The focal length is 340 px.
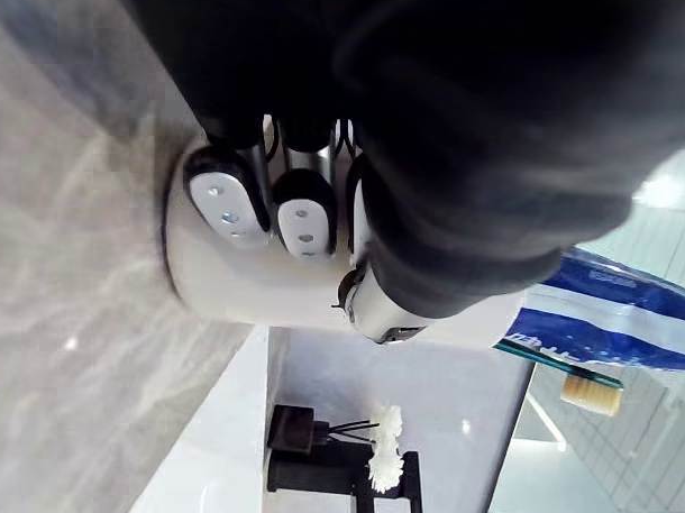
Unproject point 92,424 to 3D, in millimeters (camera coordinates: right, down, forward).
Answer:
(-60, 41, 82)

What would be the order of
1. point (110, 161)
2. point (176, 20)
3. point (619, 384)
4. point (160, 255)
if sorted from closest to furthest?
point (176, 20) < point (110, 161) < point (160, 255) < point (619, 384)

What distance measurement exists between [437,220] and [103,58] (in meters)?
0.071

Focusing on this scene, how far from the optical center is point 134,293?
0.091m

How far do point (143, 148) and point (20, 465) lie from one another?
7.1 cm

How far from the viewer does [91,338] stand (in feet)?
0.255

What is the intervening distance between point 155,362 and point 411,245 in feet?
0.305

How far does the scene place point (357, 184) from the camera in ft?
0.252

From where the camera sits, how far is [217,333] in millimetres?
157

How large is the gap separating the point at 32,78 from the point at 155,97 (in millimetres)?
35

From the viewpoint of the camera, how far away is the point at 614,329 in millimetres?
130

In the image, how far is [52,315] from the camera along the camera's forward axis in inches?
2.60

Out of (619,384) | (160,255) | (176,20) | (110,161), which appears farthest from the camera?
(619,384)

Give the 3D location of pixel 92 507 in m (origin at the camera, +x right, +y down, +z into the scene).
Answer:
(-0.065, 0.065, 0.086)

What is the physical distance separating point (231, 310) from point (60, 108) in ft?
0.280

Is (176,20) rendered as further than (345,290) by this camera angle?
No

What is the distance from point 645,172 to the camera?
4.5 cm

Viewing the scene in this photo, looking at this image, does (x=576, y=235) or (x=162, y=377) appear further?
(x=162, y=377)

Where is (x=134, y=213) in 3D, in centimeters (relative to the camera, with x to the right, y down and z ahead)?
(-5.2, -1.0, 8.7)

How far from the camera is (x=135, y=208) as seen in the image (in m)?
0.086

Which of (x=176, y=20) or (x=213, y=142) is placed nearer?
(x=176, y=20)

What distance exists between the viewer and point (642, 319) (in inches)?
5.00

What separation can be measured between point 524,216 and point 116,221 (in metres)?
0.084
